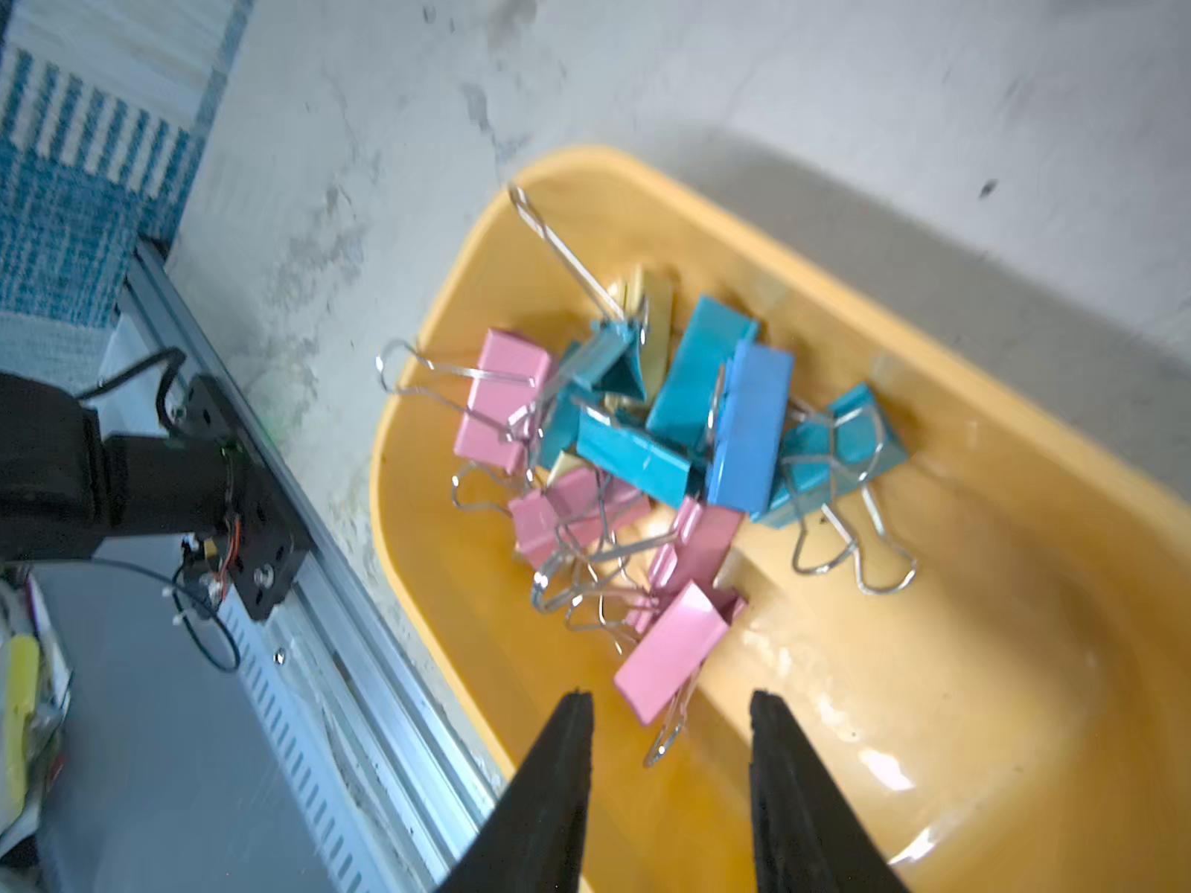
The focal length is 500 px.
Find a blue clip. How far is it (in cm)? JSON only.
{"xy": [760, 370], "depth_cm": 16.1}
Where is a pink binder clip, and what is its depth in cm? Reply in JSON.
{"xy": [690, 627], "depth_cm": 17.7}
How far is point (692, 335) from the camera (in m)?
0.18
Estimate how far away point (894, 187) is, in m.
0.18
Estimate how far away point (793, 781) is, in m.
0.07
